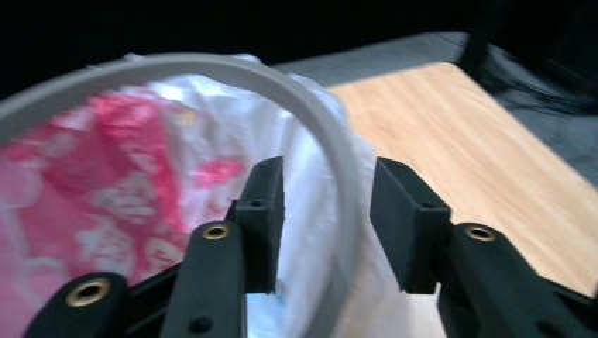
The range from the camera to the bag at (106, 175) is 0.7 feet.
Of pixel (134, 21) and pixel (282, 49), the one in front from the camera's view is pixel (134, 21).
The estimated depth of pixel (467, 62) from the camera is 4.6 feet.
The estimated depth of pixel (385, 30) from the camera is 4.9 feet.
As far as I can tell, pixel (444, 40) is 5.1 feet from the camera.
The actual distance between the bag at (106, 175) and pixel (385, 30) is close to 5.1 feet.
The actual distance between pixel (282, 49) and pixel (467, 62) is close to 2.8 feet.
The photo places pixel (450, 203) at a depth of 1.3 feet.
